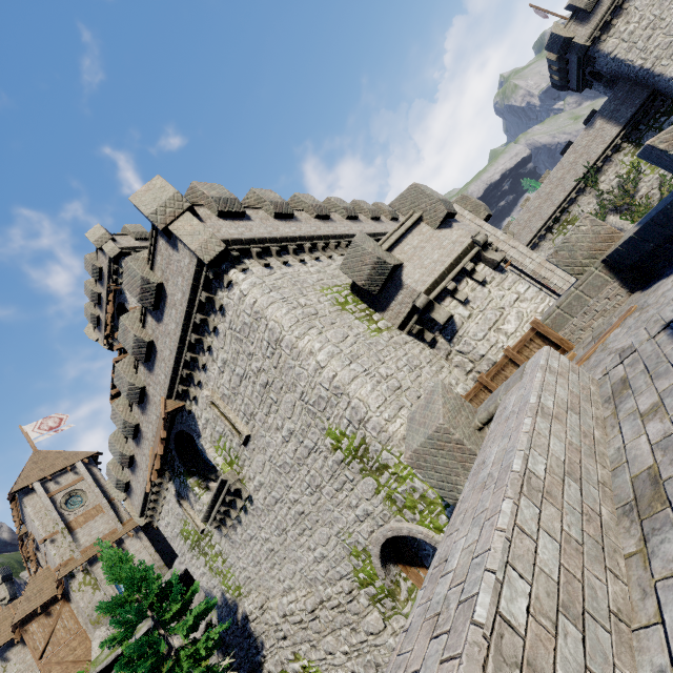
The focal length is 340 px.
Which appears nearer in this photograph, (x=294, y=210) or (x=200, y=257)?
(x=200, y=257)

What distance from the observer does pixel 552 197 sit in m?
33.6

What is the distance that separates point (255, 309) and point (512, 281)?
943 cm

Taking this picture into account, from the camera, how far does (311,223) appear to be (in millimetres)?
16750

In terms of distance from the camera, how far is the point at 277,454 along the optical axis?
40.5 feet

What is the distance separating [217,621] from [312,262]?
22.2 m

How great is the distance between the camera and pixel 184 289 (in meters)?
12.2

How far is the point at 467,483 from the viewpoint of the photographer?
398cm

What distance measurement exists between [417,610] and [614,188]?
41288 mm

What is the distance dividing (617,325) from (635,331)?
3.99 ft

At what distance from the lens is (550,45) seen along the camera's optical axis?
94.0 feet

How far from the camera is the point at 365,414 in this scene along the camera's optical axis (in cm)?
951

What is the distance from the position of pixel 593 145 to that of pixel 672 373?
37609mm

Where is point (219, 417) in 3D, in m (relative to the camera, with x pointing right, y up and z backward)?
(-4.76, -3.31, -13.66)

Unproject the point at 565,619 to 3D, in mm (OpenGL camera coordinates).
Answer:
(1454, -1801, -2139)

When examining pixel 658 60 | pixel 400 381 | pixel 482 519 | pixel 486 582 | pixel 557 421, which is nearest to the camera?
pixel 486 582

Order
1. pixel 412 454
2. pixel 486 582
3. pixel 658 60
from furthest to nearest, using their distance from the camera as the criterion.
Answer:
pixel 658 60, pixel 412 454, pixel 486 582

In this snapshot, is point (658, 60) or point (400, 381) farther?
point (658, 60)

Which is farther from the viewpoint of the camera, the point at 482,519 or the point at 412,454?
the point at 412,454

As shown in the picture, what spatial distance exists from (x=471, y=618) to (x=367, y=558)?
10744 millimetres

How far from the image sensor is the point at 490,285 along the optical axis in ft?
41.0

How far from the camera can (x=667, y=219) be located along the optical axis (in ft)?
21.5

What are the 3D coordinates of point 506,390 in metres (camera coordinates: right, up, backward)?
(3.03, -0.97, -6.00)
